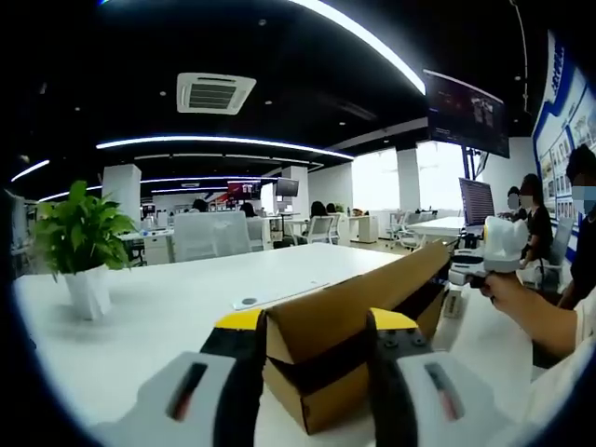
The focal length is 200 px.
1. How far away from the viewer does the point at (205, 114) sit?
2.43 m.
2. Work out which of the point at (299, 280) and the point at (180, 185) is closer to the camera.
The point at (299, 280).
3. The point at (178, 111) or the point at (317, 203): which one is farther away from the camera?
The point at (317, 203).
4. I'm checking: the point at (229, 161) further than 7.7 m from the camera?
No.
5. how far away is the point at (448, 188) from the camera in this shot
3.75 m.
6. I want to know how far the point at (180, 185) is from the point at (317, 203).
4.53 m.
